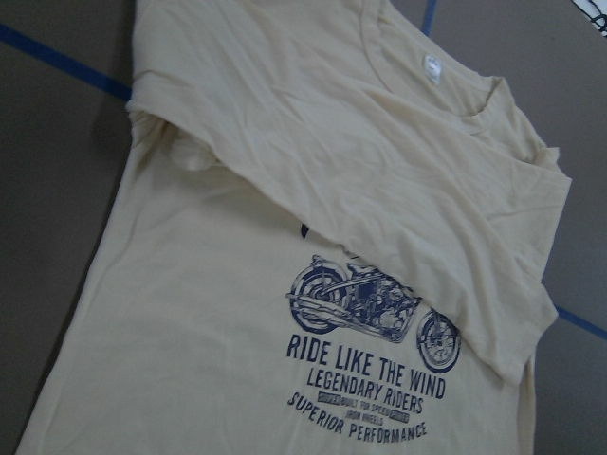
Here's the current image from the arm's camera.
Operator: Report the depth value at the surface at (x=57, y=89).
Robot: 10.0 inches
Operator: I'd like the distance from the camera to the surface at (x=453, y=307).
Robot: 15.3 inches
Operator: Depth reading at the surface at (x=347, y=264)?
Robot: 13.4 inches
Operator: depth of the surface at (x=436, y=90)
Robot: 16.3 inches
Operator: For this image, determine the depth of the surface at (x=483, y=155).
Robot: 16.9 inches
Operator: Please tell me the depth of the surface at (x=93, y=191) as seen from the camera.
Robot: 10.1 inches
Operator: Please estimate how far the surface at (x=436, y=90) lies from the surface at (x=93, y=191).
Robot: 12.3 inches
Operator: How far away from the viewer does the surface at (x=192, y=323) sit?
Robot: 10.8 inches
